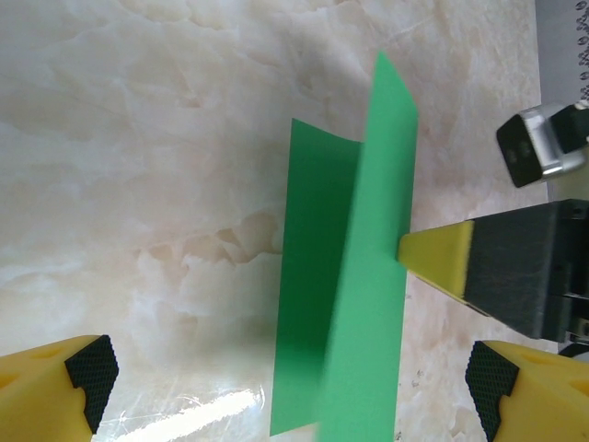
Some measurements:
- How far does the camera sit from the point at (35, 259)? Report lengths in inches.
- Roughly 5.4 in.
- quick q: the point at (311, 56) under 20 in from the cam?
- yep
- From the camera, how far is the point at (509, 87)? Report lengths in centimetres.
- Looks like 49.2 cm.
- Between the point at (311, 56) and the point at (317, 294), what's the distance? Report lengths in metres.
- It's about 0.158 m.
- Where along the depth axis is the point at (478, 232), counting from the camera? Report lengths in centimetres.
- Approximately 15.9 cm.
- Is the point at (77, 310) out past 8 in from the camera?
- nope
